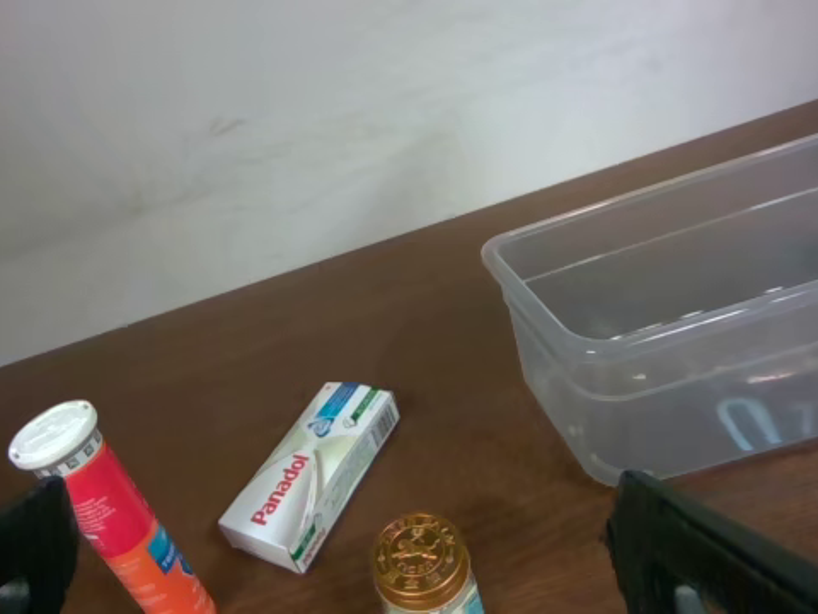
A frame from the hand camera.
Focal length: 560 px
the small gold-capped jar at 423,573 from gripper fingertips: 13.3 cm
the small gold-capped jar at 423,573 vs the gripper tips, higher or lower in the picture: lower
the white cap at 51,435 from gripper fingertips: 15.1 cm
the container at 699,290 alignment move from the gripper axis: right 22.8 cm and down 7.5 cm
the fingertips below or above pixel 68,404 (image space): below
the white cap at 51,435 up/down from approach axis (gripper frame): down 5.8 cm
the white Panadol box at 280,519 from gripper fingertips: 20.9 cm
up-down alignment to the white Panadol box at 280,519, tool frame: down 15.3 cm
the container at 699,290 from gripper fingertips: 35.0 cm
